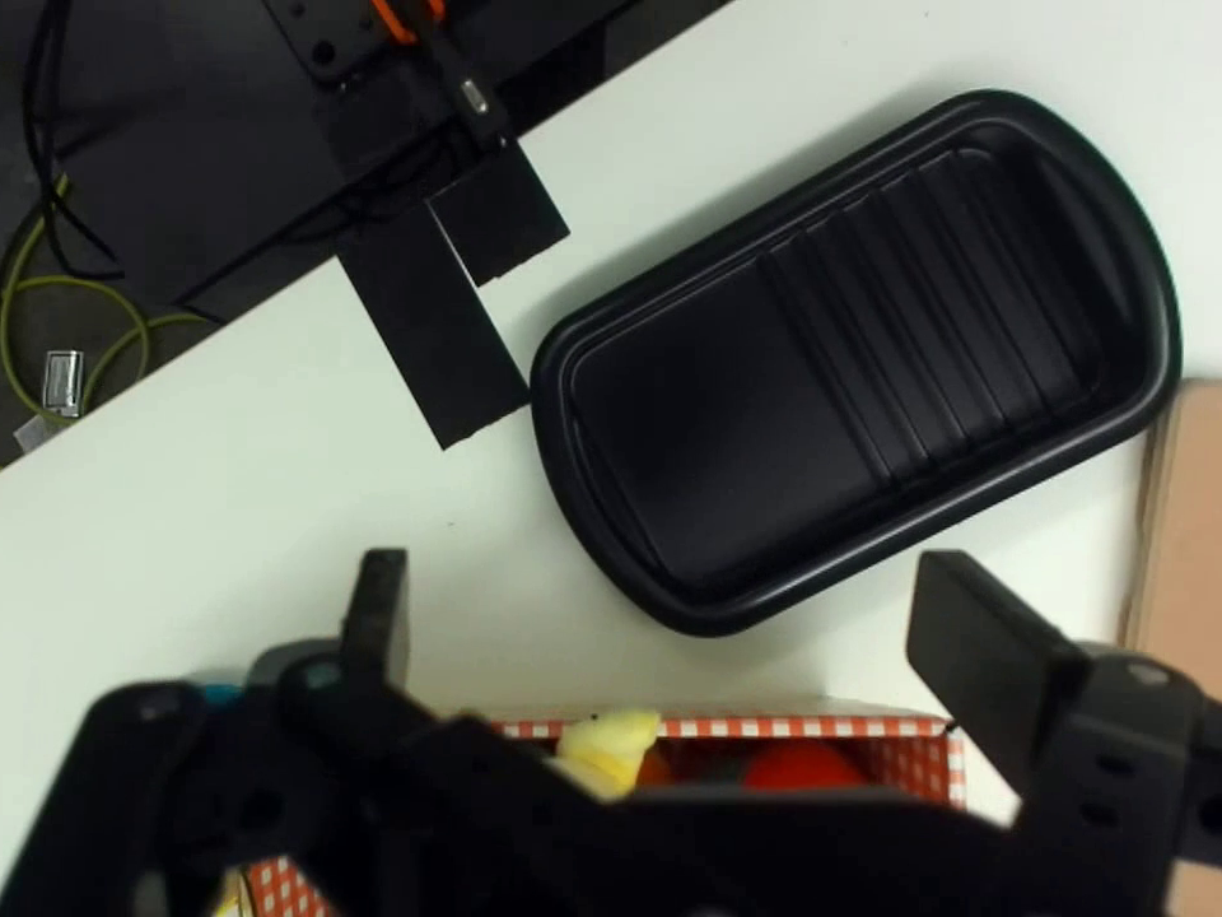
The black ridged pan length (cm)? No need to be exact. 26 centimetres
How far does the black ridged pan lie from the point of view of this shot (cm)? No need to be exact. 41 centimetres
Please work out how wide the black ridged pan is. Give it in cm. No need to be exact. 15 centimetres
